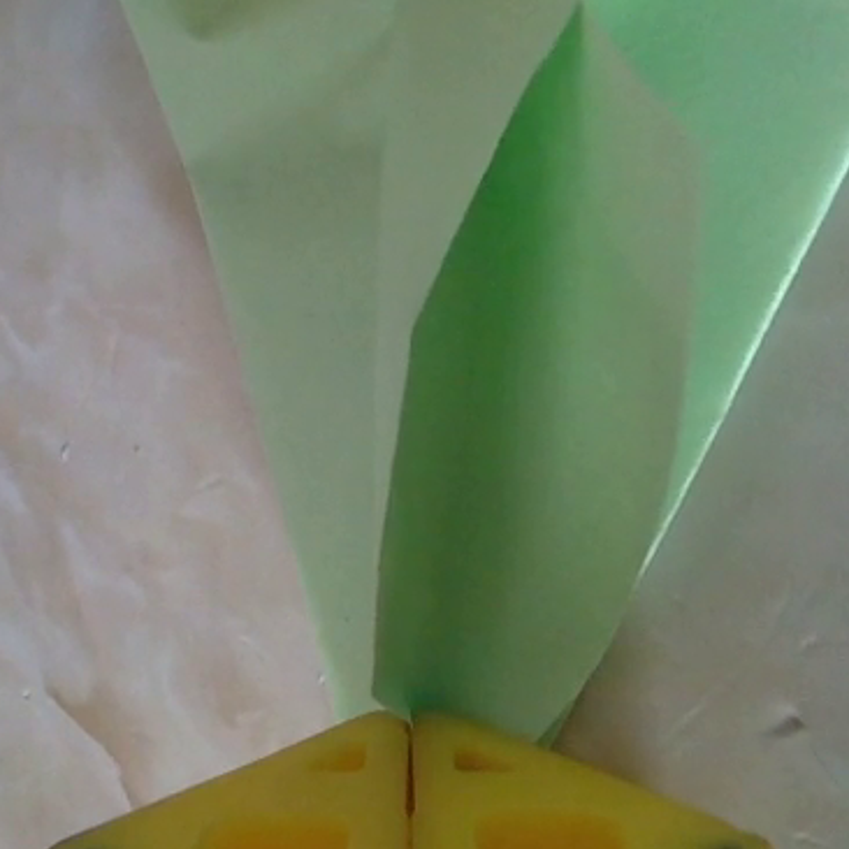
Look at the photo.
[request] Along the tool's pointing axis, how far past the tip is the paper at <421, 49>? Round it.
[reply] ~1 inch
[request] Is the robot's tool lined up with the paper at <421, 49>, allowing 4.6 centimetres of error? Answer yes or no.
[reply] no
